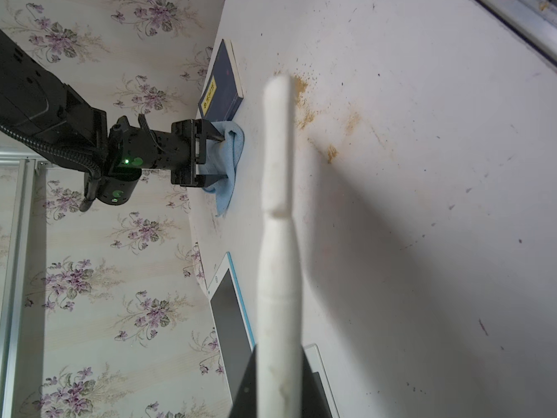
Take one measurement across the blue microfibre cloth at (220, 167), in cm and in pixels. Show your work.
Physical size: about 5.6 cm
Opposite edges: (204, 164), (235, 171)
Size in pixels = sqrt((235 - 204)^2 + (171 - 164)^2) = 32 px
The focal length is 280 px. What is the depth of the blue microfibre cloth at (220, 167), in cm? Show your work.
Distance from the camera = focal length * physical size / size in pixels = 280 * 5.6 / 32 = 49.0 cm
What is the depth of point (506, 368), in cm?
17.9
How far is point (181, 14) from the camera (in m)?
0.625
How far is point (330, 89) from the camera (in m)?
0.308
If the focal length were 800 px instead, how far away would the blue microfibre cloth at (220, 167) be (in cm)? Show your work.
Distance from the camera = focal length * physical size / size in pixels = 800 * 5.6 / 32 = 140.0 cm
